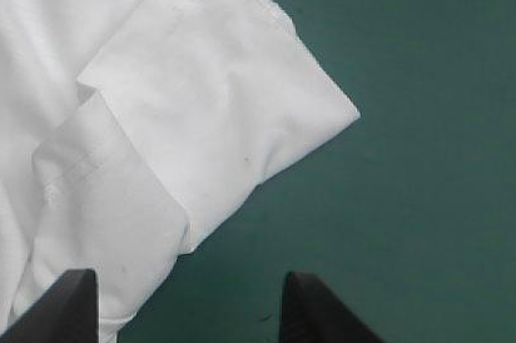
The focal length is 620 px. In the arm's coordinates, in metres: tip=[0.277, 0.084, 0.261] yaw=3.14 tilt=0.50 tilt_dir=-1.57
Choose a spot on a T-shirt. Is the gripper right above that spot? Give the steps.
T-shirt: pixel (40, 84)
Going straight down, the gripper lands at: (182, 268)
Gap right in the picture ≈ -0.072 m
Gap up in the picture ≈ 0.088 m
Picture right, in the arm's axes = (cos(yaw), sin(yaw)) = (cos(3.14), sin(3.14)) = (-1.000, 0.002)
Picture up, in the arm's axes = (-sin(yaw), cos(yaw)) = (-0.002, -1.000)
Move = gap right × picture right + gap up × picture up = -0.072 × (-1.000, 0.002) + 0.088 × (-0.002, -1.000) = (0.072, -0.088) m
New position = tip + move = (0.277, 0.084) + (0.072, -0.088) = (0.349, -0.004) m
Distance to move = √(0.072² + (-0.088)²) = 0.114 m
Lined up (within 0.02 m)? 0.114 ≥ 0.02, so no
